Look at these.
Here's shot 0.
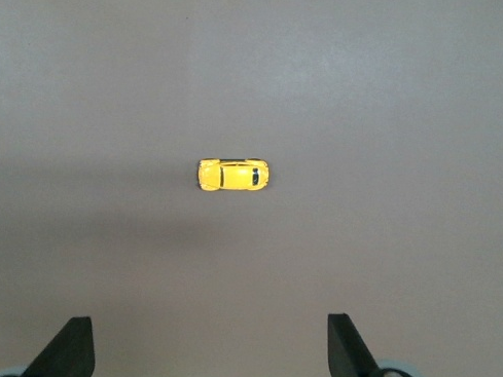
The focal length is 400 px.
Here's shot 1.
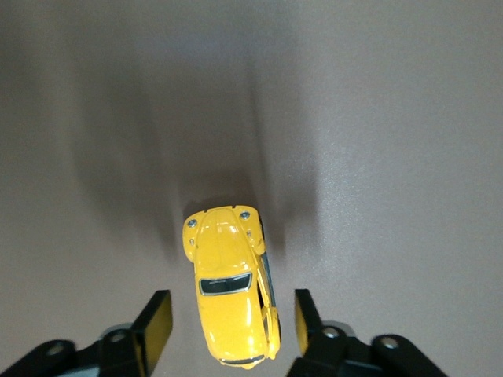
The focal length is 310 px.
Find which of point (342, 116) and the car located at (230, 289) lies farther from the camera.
I'd go with point (342, 116).

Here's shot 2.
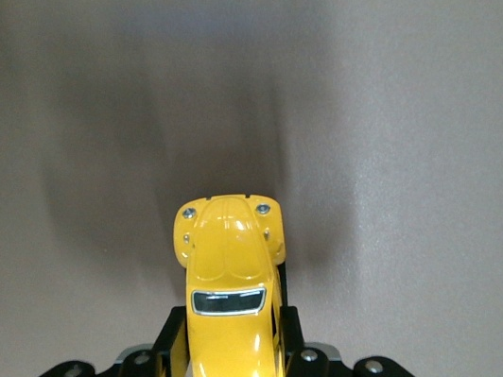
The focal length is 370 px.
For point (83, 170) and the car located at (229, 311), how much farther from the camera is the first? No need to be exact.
Roughly 4 centimetres.

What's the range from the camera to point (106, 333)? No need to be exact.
Roughly 18 centimetres from the viewpoint.

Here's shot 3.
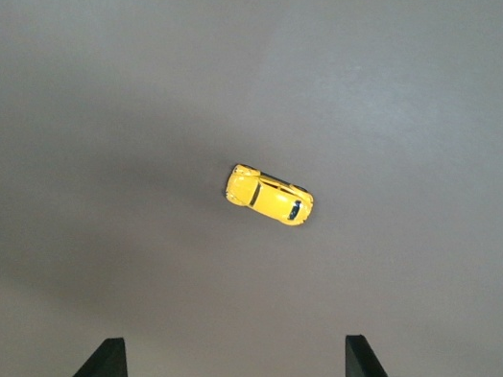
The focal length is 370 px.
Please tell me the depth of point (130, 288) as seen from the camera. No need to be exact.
Roughly 51 centimetres.

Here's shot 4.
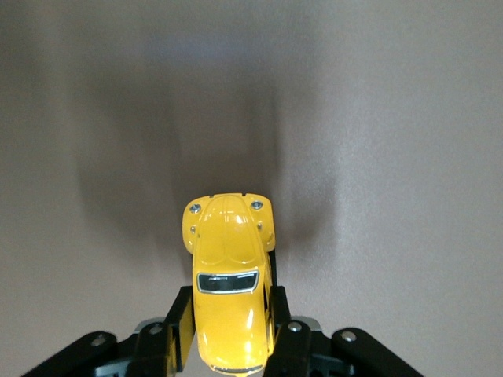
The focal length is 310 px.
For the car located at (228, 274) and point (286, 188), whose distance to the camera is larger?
It's point (286, 188).

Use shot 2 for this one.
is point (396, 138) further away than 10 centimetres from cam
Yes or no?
Yes.

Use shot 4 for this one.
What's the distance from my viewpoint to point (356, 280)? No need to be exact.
It's roughly 17 centimetres from the lens.

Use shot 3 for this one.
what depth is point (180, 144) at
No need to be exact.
That's 47 centimetres.

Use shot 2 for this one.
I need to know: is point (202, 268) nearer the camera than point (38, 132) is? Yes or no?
Yes.

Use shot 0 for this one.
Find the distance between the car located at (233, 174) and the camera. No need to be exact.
Roughly 58 centimetres from the viewpoint.

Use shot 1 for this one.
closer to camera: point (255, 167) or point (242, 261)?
Looks like point (242, 261).

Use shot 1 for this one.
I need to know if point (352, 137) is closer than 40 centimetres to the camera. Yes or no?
Yes.

